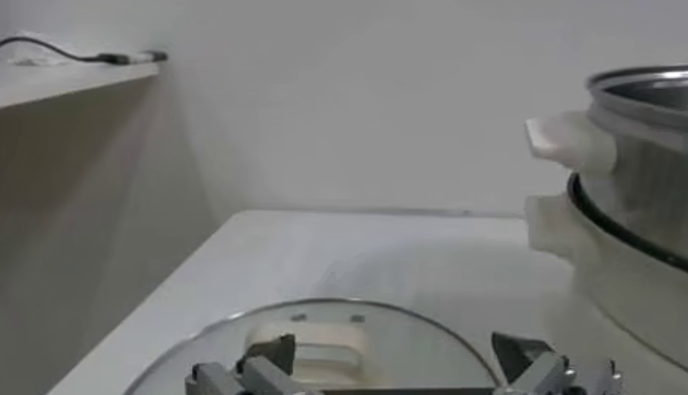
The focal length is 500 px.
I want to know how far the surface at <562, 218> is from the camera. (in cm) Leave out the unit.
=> 31.7
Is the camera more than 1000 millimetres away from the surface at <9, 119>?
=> No
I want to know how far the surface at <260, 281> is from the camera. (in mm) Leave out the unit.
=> 536
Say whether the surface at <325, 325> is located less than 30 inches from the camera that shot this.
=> Yes
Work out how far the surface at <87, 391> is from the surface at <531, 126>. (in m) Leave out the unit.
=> 0.389
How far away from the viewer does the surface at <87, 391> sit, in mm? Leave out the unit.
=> 391
